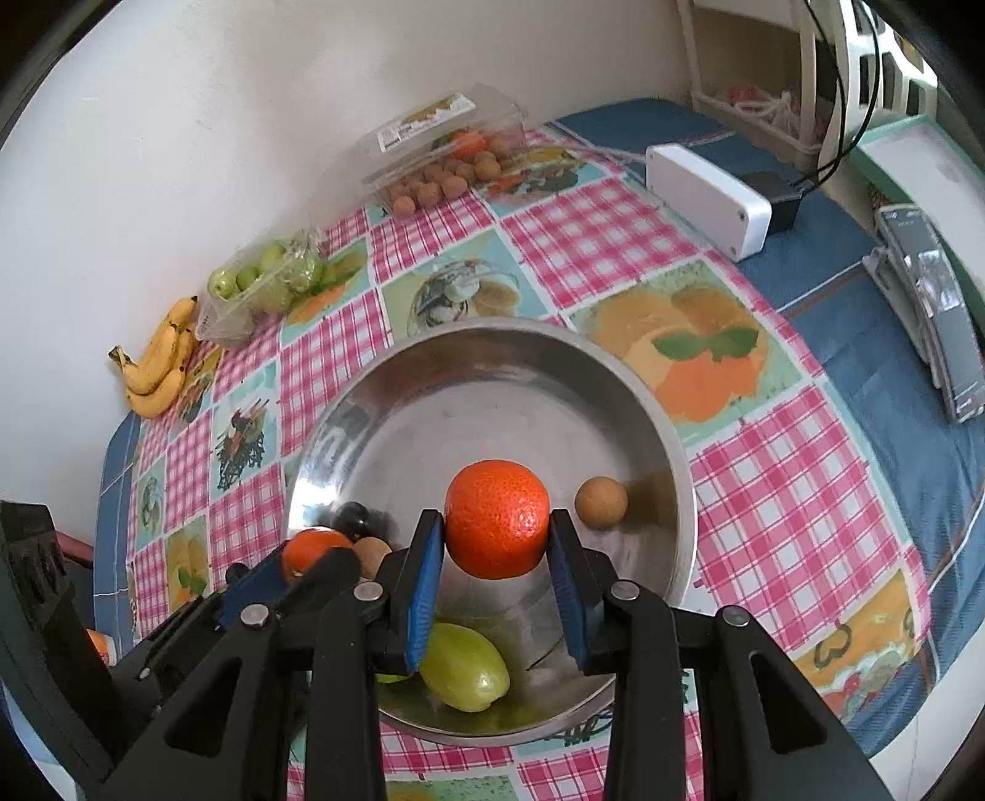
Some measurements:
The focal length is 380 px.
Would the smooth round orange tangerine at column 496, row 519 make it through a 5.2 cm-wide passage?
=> yes
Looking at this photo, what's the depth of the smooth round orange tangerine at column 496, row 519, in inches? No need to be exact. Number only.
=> 4
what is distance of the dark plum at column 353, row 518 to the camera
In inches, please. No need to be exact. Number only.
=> 8
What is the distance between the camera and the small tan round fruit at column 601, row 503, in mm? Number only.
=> 167
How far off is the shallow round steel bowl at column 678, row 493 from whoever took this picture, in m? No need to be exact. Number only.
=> 0.15
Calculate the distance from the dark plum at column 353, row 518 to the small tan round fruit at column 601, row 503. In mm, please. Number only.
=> 139
